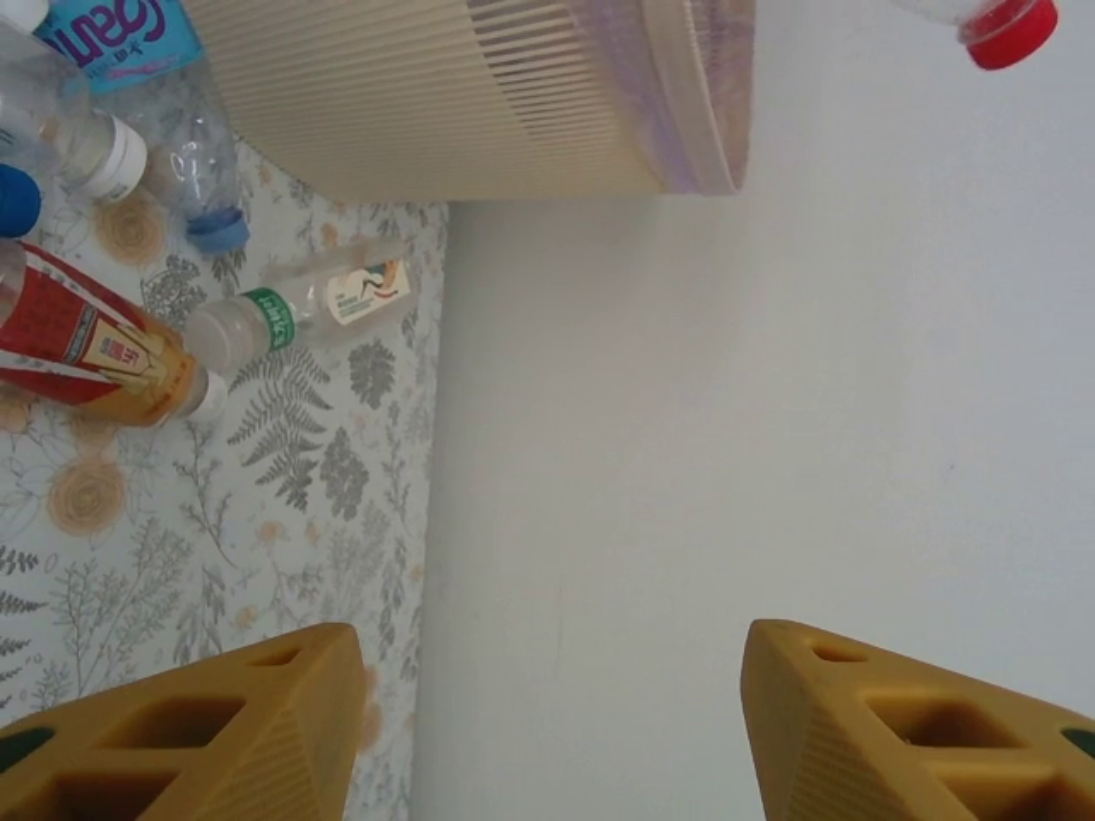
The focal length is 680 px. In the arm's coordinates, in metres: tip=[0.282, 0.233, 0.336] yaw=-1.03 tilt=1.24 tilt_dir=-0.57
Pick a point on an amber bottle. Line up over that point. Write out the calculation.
Amber bottle: pixel (86, 351)
Spot straight below the gripper: left of the picture
Offset right in the picture ≈ 0.111 m
Offset up in the picture ≈ 0.057 m
Picture right, in the arm's axes = (cos(yaw), sin(yaw)) = (cos(-1.03), sin(-1.03)) = (0.515, -0.857)
Picture up, in the arm's axes = (-sin(yaw), cos(yaw)) = (0.857, 0.515)
Move = offset right × picture right + offset up × picture up = 0.111 × (0.515, -0.857) + 0.057 × (0.857, 0.515) = (0.106, -0.066) m
New position = tip + move = (0.282, 0.233) + (0.106, -0.066) = (0.388, 0.167) m
Length of the move = √(0.106² + (-0.066)²) = 0.125 m
Lined up before moving (within 0.02 m)? 0.125 ≥ 0.02, so no
